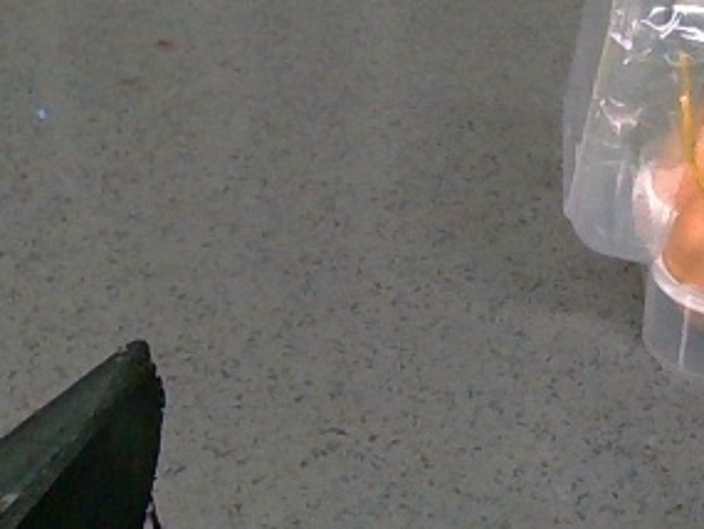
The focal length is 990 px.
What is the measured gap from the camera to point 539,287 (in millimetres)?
359

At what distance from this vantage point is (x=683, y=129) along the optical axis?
0.896 ft

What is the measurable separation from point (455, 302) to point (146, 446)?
0.26m

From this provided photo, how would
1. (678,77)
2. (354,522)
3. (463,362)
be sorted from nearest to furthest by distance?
(678,77)
(354,522)
(463,362)

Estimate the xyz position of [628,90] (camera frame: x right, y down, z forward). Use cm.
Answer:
(7.7, -4.9, 26.7)

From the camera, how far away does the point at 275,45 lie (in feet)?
1.73

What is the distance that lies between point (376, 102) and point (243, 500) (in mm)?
239

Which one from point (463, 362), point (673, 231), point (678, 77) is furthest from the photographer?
point (463, 362)

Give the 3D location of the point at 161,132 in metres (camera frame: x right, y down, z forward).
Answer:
(-0.085, -0.060, 0.456)

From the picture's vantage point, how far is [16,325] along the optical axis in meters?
0.35

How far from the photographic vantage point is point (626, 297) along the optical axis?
0.35 metres

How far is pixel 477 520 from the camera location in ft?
0.92

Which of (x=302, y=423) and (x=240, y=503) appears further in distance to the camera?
(x=302, y=423)

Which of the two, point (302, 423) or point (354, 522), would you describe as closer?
point (354, 522)

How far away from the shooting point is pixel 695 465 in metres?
0.29

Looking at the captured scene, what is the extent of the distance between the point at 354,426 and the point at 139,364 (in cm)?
21.7

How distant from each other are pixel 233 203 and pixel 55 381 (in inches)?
4.32

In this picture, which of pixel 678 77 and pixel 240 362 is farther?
pixel 240 362

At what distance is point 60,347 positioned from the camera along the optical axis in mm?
343

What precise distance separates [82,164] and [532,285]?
0.20 m

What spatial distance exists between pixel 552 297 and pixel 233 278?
11.6cm

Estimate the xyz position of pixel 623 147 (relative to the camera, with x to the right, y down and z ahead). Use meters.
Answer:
(0.080, -0.034, 0.283)

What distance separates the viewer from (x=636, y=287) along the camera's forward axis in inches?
14.04
